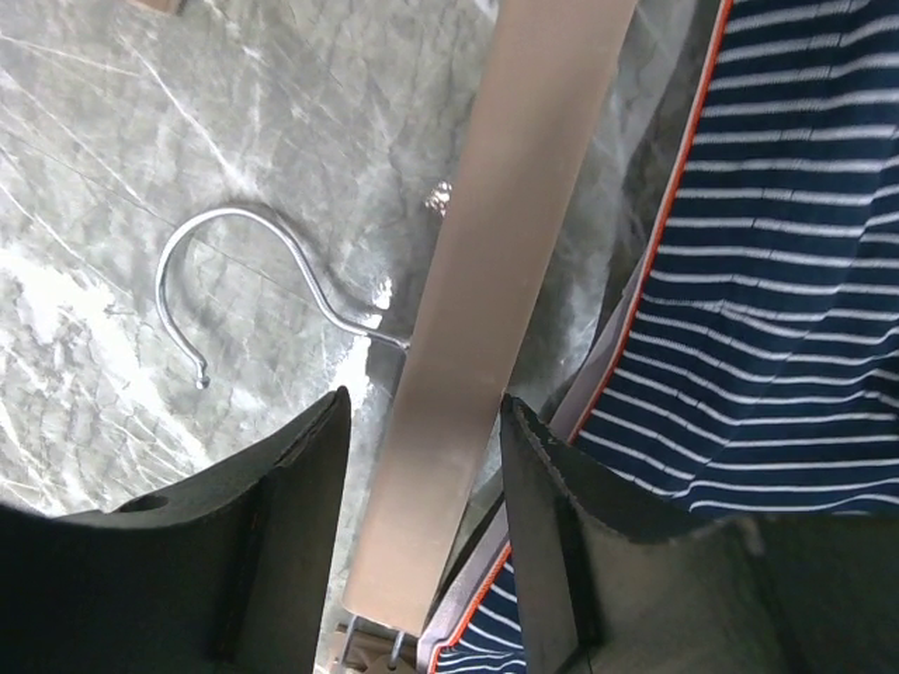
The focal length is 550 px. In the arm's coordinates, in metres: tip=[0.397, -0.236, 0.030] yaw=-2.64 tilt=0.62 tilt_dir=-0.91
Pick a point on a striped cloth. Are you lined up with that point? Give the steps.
Striped cloth: at (750, 386)
Spot straight below the gripper: (425, 405)
Offset right in the picture ≈ 0.081 m
Offset up in the picture ≈ 0.010 m
Picture right, in the arm's axes = (cos(yaw), sin(yaw)) = (cos(-2.64), sin(-2.64)) = (-0.877, -0.481)
Picture up, in the arm's axes = (-sin(yaw), cos(yaw)) = (0.481, -0.877)
Move = offset right × picture right + offset up × picture up = 0.081 × (-0.877, -0.481) + 0.010 × (0.481, -0.877) = (-0.066, -0.048) m
New position = tip + move = (0.397, -0.236) + (-0.066, -0.048) = (0.331, -0.284) m
Distance to move = √((-0.066)² + (-0.048)²) = 0.082 m
Lined up (within 0.02 m)? 0.082 ≥ 0.02, so no
